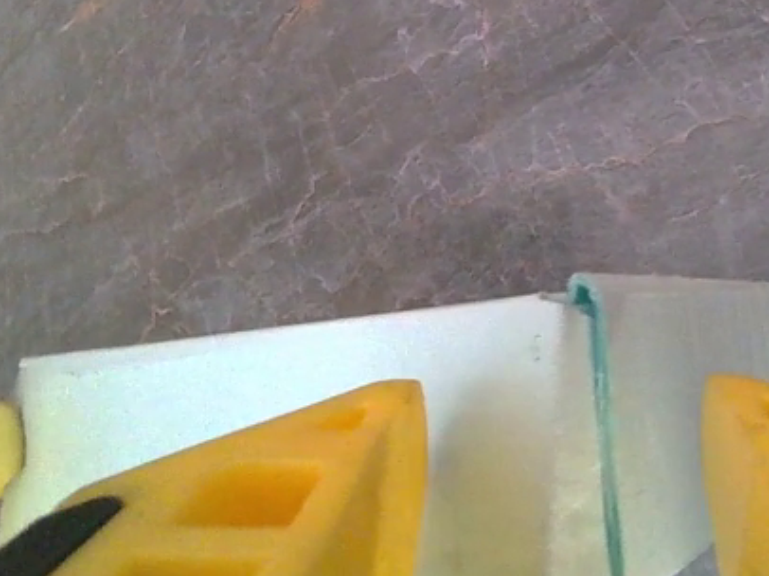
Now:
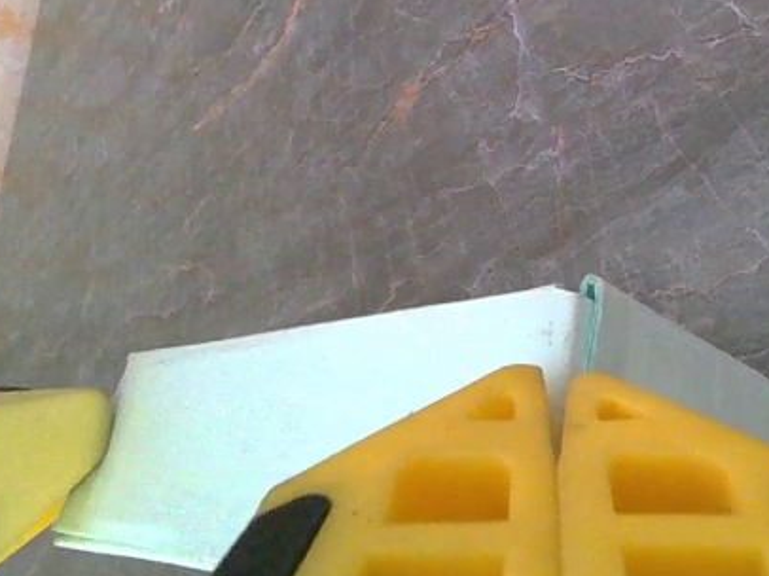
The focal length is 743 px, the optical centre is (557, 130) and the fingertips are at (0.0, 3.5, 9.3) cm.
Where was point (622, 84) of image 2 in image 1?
out of view
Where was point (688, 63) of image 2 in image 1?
out of view
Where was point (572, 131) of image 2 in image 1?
[498, 14]
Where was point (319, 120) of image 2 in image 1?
[214, 14]
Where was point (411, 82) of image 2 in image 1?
out of view
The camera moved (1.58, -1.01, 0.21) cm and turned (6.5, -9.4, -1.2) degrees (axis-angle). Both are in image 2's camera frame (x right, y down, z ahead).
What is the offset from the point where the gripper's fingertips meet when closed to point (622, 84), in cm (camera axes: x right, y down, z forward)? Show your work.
Same point in image 1: out of view, so can't triangulate
Depth ~ 22.8 cm
Right of the camera = (x - centre x) * depth / focal length = (622 - 557) * 22.8 / 743 = 2.0 cm
Down from the camera = (y - centre y) * depth / focal length = (84 - 130) * 22.8 / 743 = -1.4 cm
From the fingertips = (right, down, depth) - fingertips = (2.0, -1.4, 22.8) - (0.0, 3.5, 9.3) = (2.0, -4.9, 13.5) cm
Between the fingers? no
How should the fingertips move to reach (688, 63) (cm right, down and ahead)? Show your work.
Same point in image 1: out of view, so can't triangulate
Depth ~ 21.5 cm
Right of the camera = (x - centre x) * depth / focal length = (688 - 557) * 21.5 / 743 = 3.8 cm
Down from the camera = (y - centre y) * depth / focal length = (63 - 130) * 21.5 / 743 = -1.9 cm
From the fingertips = (right, down, depth) - fingertips = (3.8, -1.9, 21.5) - (0.0, 3.5, 9.3) = (3.8, -5.4, 12.2) cm
Between the fingers? no
